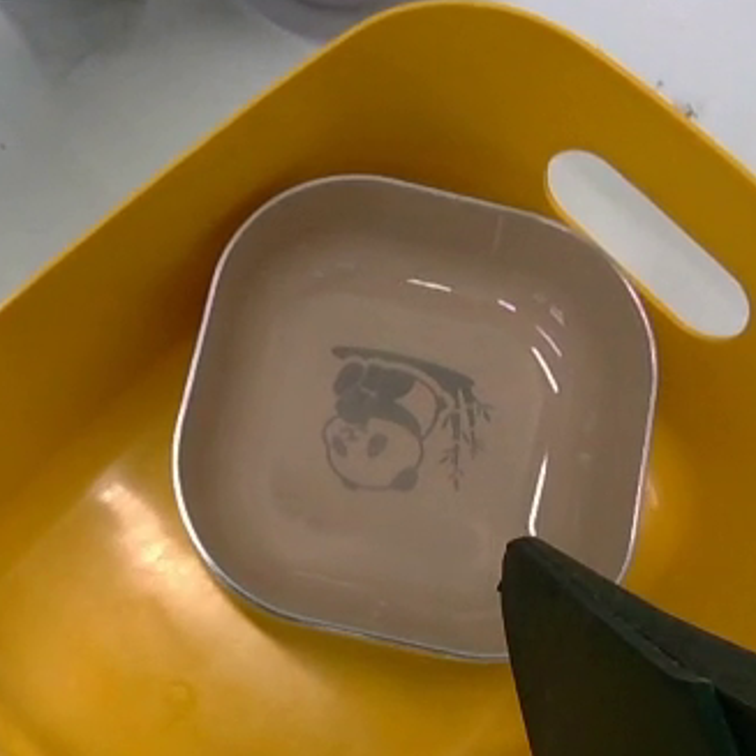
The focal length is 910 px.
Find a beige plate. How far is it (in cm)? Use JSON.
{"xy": [424, 375], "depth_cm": 31.2}
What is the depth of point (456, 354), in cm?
31.3
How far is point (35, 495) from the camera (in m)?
0.328
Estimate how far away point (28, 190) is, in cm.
36.6
